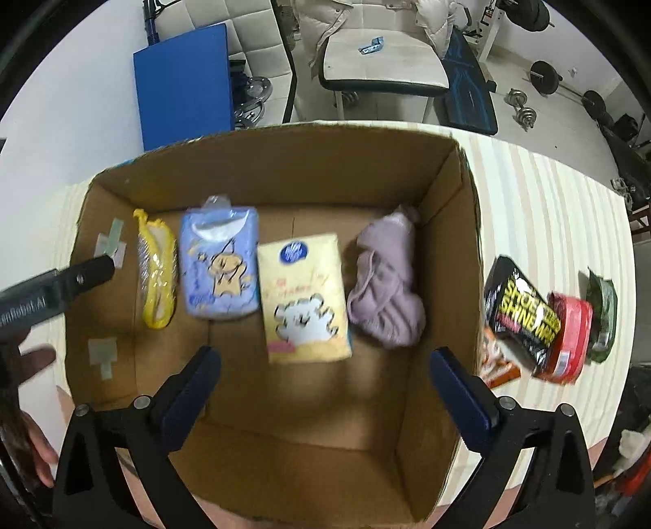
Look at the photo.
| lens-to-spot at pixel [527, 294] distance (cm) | 18.7 |
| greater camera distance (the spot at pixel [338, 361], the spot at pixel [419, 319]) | spot at pixel [338, 361] |
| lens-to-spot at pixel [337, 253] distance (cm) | 18.4 |
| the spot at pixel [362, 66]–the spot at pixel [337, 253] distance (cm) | 78.4 |
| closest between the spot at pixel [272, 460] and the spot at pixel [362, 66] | spot at pixel [272, 460] |
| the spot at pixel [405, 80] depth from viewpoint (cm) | 57.9 |
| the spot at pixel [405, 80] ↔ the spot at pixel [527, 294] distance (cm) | 74.4 |
